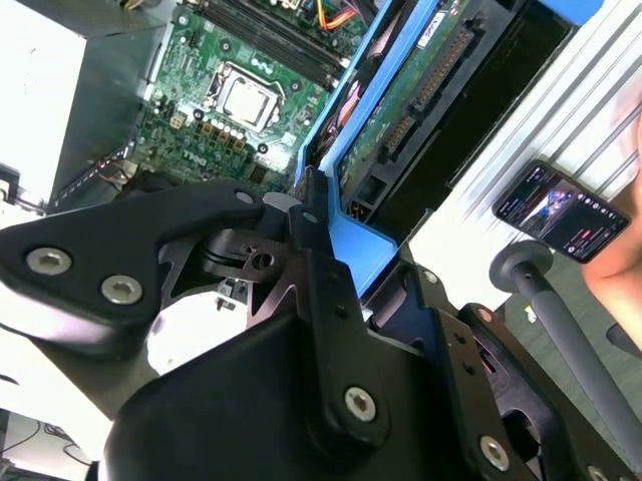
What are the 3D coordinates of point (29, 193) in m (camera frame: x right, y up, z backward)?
(-0.223, 0.034, -0.302)

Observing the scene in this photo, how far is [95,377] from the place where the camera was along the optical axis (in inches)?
2.49

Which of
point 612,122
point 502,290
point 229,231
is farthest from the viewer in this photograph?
point 502,290

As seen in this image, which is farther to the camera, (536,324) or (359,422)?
(536,324)

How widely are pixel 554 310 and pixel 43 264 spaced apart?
512 millimetres

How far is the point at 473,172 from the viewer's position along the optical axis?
18.13 inches

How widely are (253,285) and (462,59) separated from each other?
3.40 inches

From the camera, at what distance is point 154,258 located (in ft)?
0.251

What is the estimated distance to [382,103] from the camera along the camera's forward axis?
139 mm

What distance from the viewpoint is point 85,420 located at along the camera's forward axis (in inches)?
2.47

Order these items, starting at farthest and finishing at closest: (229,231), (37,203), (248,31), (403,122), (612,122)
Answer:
(612,122)
(248,31)
(37,203)
(403,122)
(229,231)

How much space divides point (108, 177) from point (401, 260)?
0.360m

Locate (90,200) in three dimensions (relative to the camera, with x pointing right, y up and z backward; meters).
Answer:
(-0.217, 0.035, -0.373)

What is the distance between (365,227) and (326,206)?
1.5 cm

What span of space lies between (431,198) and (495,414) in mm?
72

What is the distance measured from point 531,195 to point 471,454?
0.460 m

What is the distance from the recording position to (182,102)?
1.327ft

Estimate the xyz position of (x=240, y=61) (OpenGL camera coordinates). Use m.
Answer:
(-0.077, 0.172, -0.385)

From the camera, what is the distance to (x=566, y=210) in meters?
0.471

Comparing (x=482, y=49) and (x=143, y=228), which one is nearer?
(x=143, y=228)

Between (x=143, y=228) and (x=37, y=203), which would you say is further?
(x=37, y=203)

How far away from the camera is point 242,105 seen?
0.399 meters

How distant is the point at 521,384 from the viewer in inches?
3.90
